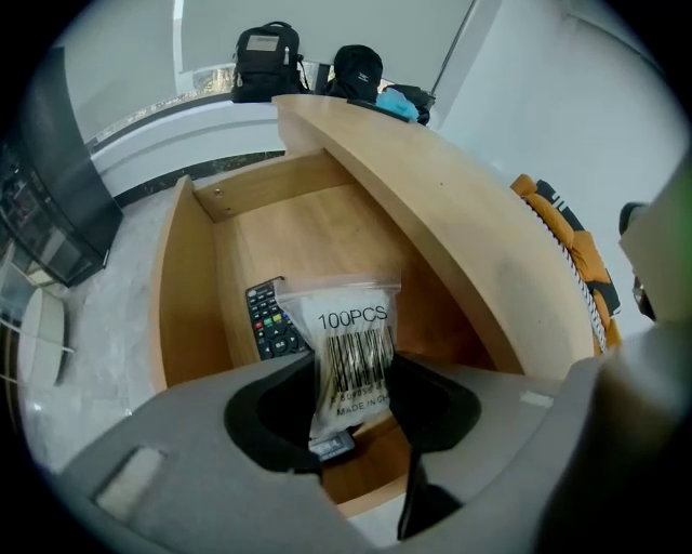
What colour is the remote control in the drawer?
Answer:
The remote control is black.
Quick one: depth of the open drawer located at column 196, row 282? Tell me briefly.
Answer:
Close to 130 mm.
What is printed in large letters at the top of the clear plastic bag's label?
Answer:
It says "100PCS" in dark print.
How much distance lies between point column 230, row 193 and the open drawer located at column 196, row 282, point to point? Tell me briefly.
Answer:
About 135 mm.
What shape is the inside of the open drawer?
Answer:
Roughly rectangular, like an open box
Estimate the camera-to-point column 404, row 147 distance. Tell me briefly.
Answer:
Estimated at 174 mm.
